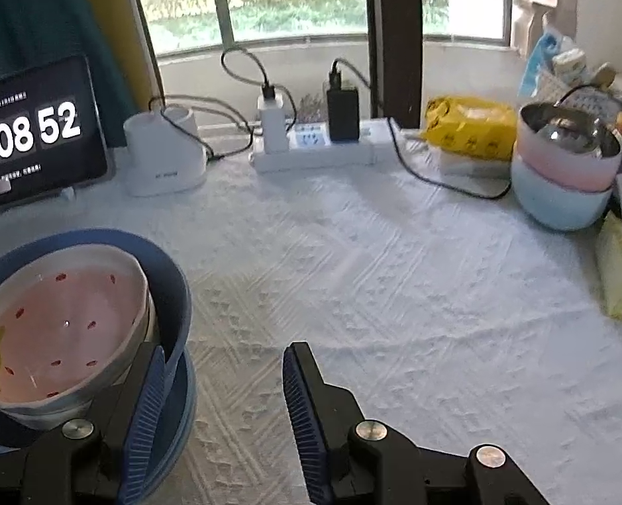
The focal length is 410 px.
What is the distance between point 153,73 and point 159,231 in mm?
241

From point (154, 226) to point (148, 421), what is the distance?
354mm

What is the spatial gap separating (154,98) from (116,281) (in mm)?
312

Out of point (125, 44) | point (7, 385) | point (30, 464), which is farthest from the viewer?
point (125, 44)

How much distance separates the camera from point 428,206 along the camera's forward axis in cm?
42.2

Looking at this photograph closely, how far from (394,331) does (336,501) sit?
245 mm

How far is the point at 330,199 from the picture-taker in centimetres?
43.8

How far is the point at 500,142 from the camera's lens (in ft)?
1.421

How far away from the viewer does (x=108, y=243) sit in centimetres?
24.0

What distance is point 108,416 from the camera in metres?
0.078

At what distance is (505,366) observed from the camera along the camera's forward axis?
0.276 metres

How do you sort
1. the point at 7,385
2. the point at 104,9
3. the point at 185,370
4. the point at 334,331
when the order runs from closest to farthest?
the point at 7,385 → the point at 185,370 → the point at 334,331 → the point at 104,9

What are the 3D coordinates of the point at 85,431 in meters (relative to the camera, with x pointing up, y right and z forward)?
(-0.039, -0.045, 0.070)

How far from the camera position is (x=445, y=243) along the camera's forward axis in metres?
0.379

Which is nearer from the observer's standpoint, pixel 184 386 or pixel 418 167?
pixel 184 386

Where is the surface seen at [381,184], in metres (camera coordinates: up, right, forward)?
(0.076, 0.081, 0.455)

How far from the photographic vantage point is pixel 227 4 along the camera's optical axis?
1.685 metres

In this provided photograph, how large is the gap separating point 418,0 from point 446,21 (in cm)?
171.0

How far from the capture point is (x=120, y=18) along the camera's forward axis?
1.315 ft

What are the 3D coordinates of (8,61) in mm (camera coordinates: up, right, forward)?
(275, -408, 408)

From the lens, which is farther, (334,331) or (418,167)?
(418,167)

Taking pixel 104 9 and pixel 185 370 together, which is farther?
pixel 104 9

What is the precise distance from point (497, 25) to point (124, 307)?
7.825 ft
